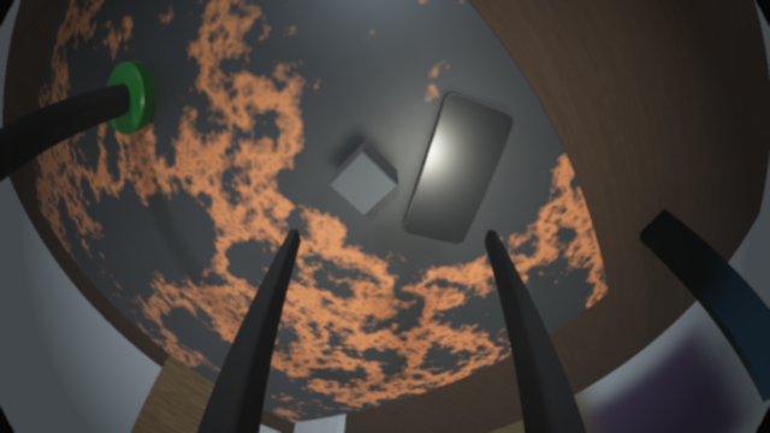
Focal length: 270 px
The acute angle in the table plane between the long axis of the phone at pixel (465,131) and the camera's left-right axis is 75°.
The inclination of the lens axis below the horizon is 61°.
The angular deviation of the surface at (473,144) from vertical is 90°.
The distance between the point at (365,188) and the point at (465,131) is 10.1 cm.
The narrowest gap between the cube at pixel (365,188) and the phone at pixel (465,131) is 2.0 cm.
